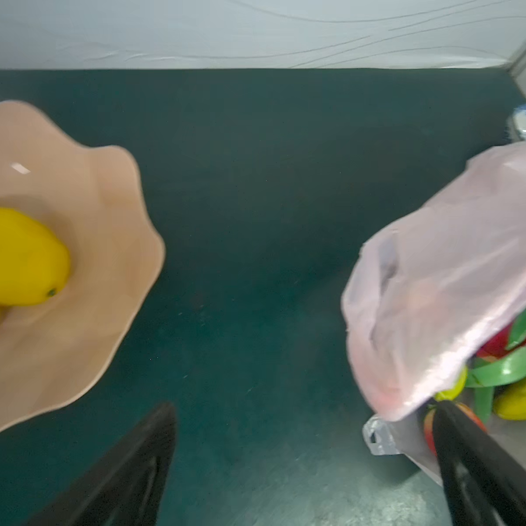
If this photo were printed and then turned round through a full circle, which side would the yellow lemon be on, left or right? left
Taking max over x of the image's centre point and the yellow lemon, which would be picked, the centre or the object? the centre
